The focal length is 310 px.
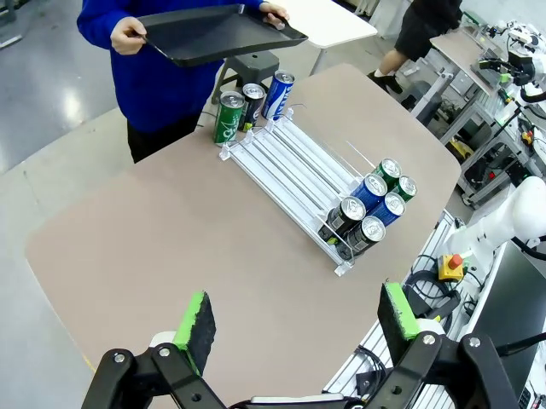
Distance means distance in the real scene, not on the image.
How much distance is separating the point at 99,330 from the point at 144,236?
198 mm

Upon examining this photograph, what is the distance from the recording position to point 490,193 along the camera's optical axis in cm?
212.5

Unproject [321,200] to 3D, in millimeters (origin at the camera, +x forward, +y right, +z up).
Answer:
(702, 111, 18)

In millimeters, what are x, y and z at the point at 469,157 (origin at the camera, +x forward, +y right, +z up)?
(2026, 1518, 397)

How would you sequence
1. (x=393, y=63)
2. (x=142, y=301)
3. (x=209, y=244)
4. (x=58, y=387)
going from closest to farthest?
(x=142, y=301) < (x=209, y=244) < (x=58, y=387) < (x=393, y=63)

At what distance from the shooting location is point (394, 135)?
92.6 centimetres

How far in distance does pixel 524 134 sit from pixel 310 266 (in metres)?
2.208

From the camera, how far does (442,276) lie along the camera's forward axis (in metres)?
0.838

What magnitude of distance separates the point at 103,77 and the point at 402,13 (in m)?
3.367

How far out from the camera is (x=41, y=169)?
139.7 centimetres

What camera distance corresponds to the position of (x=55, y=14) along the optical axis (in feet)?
6.934

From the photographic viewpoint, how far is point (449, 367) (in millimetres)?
85

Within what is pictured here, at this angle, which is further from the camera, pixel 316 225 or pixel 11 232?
pixel 11 232

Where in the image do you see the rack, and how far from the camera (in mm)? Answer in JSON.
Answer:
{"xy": [294, 166], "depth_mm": 729}

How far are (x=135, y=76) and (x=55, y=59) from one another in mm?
2000

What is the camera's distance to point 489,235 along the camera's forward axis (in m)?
0.787

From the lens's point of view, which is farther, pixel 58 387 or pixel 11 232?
pixel 11 232

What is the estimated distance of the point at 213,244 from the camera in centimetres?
58.7
